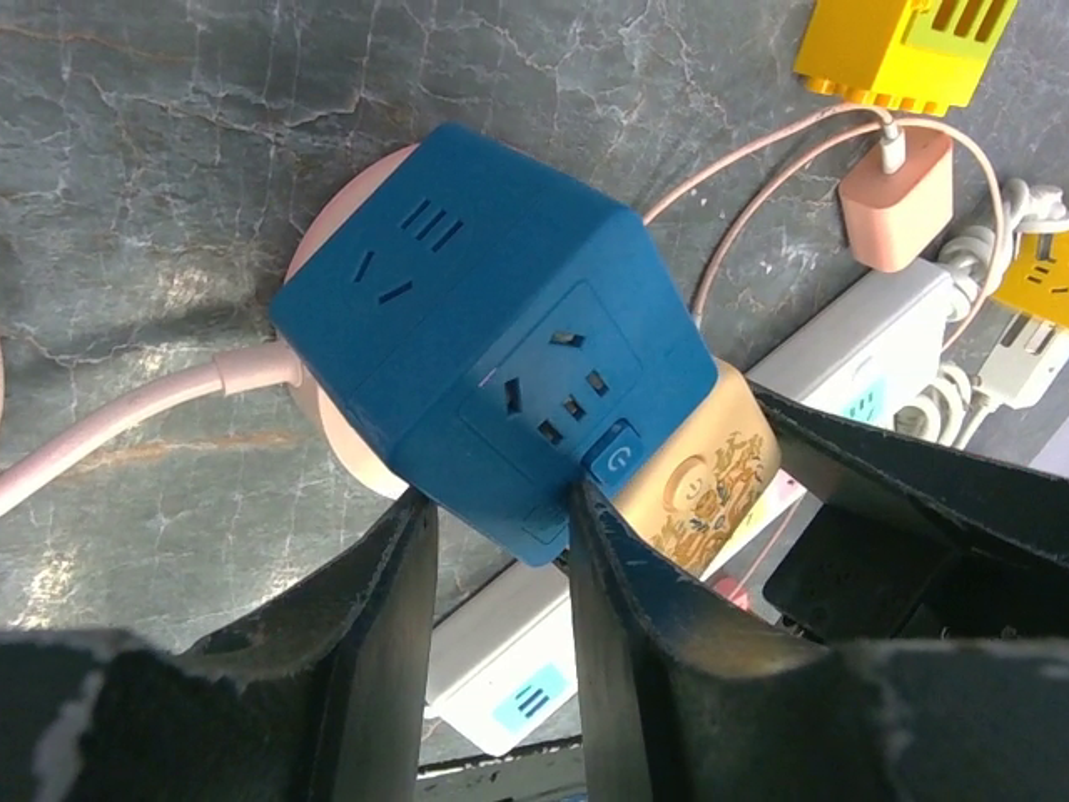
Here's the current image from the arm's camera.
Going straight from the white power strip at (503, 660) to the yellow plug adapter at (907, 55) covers 0.25 meters.
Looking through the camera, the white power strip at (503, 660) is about 0.29 meters away.
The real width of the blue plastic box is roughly 0.08 meters.
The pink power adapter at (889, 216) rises 0.03 meters from the floor.
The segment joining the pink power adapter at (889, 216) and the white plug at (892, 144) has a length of 0.03 meters.
